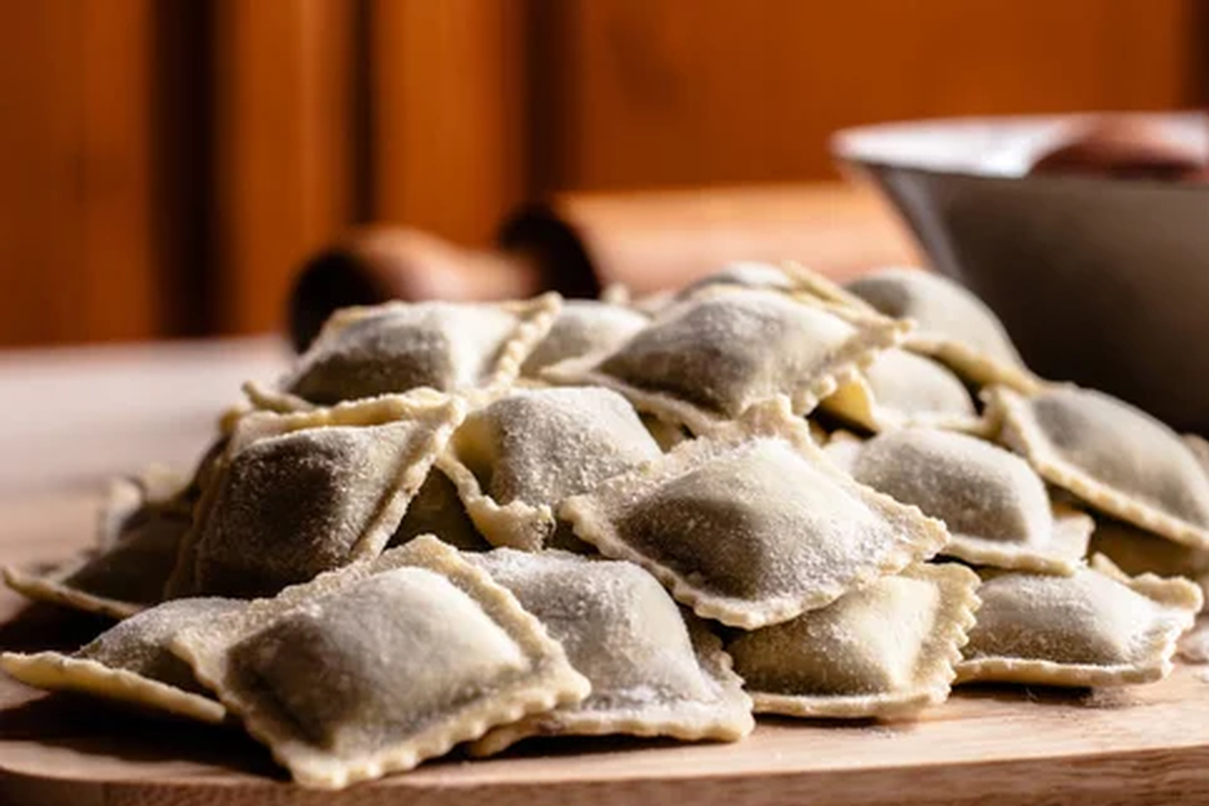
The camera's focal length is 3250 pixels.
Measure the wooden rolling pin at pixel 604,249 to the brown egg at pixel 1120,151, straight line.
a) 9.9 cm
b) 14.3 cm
b
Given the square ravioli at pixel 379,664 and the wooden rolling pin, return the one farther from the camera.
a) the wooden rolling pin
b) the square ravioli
a
